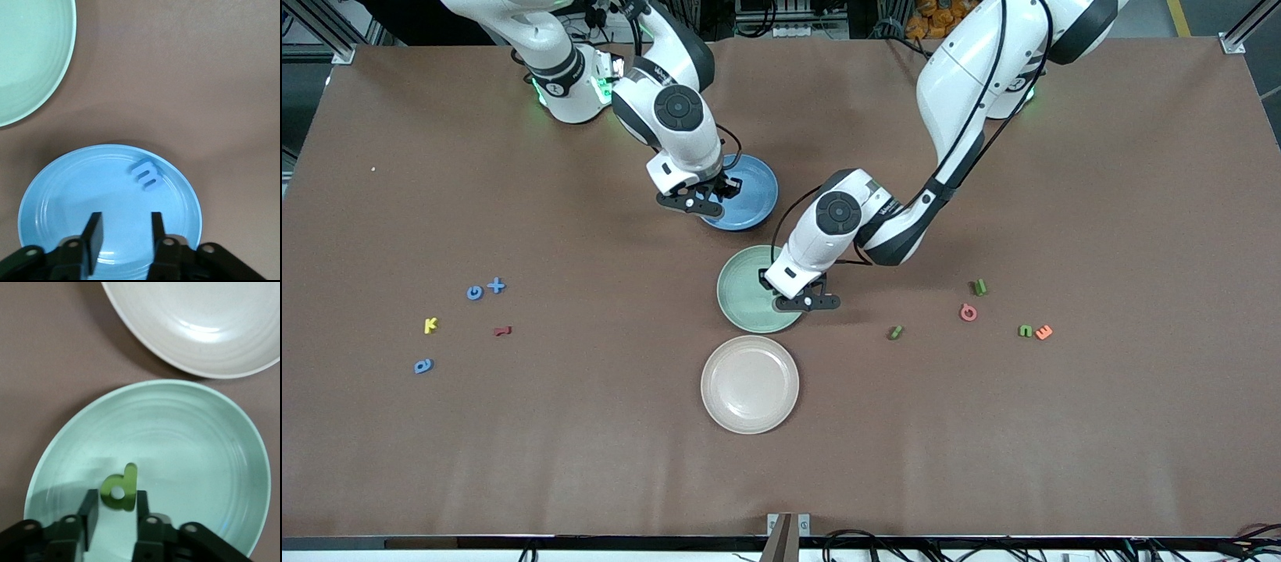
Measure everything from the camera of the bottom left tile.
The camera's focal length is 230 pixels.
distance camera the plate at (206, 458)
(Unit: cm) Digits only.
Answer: 19.3
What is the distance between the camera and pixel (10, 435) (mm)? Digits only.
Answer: 156
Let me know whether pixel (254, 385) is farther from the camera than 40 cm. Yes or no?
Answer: no
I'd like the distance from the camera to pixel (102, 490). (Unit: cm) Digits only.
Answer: 14.5
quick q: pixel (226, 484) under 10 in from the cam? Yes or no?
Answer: yes
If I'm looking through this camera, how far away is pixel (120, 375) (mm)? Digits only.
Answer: 174
